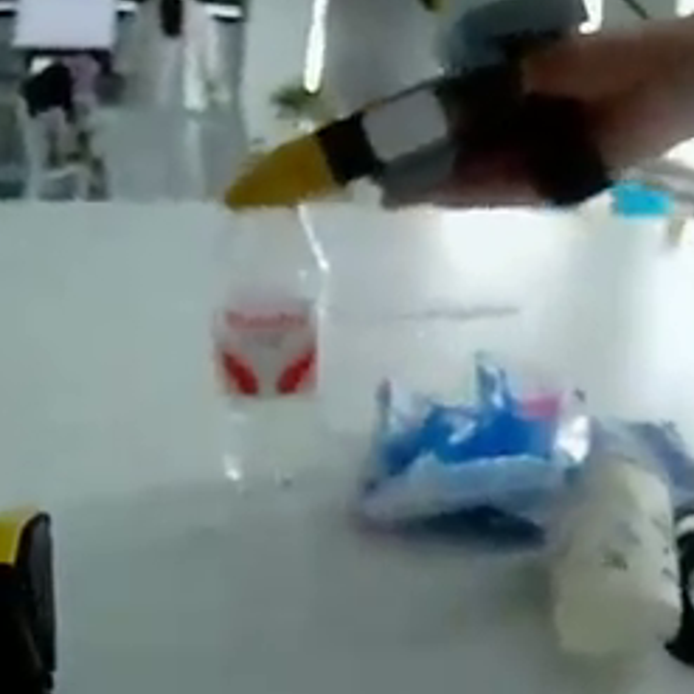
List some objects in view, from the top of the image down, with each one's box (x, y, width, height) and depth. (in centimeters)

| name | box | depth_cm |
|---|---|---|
| clear plastic bottle | [211, 211, 115, 275] | 25.6 |
| blue plastic package | [357, 357, 233, 185] | 25.1 |
| white cylindrical container | [551, 447, 132, 213] | 20.4 |

